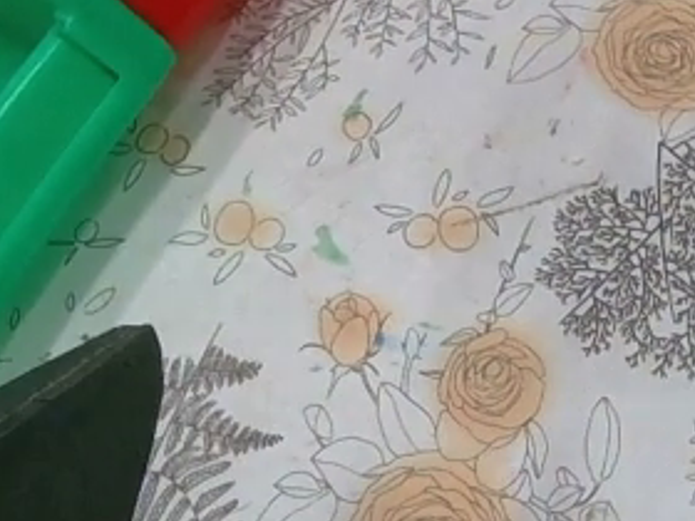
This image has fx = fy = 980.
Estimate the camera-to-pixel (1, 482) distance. 10.3 centimeters
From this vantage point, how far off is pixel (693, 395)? 23.4 centimeters
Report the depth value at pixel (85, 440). 12.5 centimeters
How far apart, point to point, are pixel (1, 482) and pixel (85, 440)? 2.2 centimeters
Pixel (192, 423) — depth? 25.4 centimeters
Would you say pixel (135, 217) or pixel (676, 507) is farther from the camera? pixel (135, 217)
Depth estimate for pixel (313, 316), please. 25.8 centimeters
